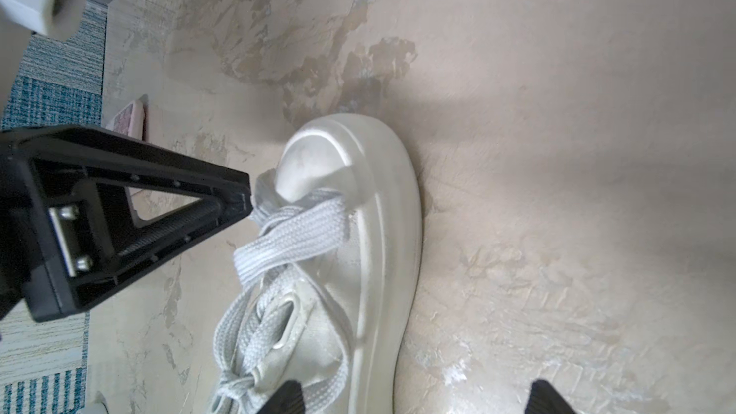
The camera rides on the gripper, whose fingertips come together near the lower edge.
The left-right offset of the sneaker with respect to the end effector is 45 millimeters left.
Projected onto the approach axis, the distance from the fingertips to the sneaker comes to 55 millimeters.
